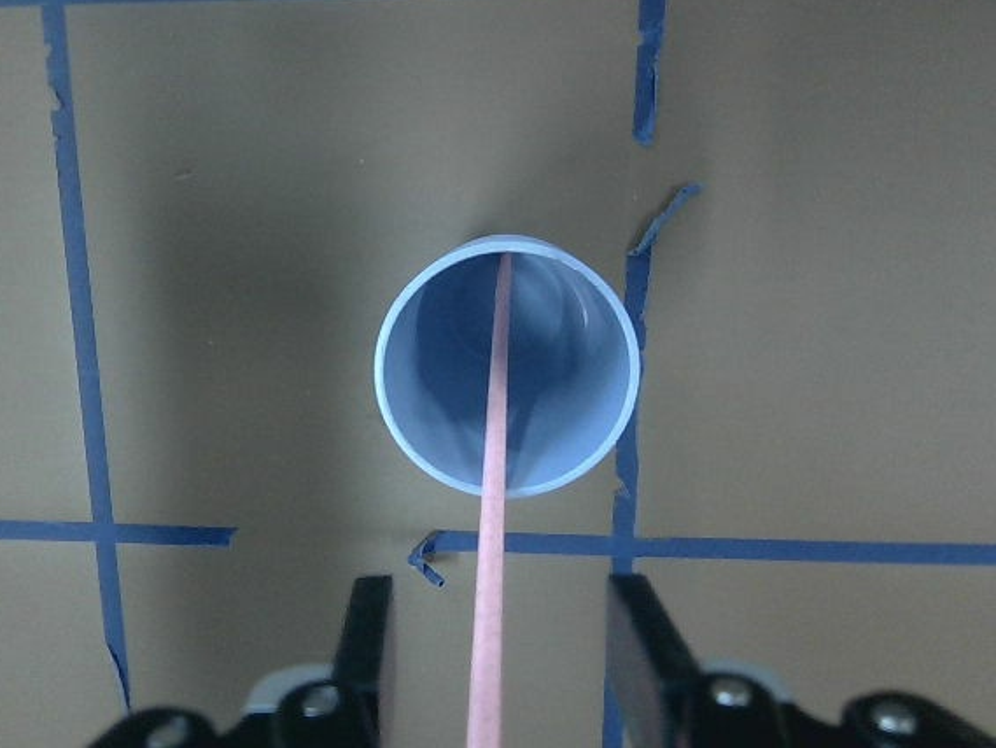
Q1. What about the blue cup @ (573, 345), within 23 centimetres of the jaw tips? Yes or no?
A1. Yes.

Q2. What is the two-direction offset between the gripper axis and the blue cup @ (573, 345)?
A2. 4.1 centimetres to the right, 3.6 centimetres up.

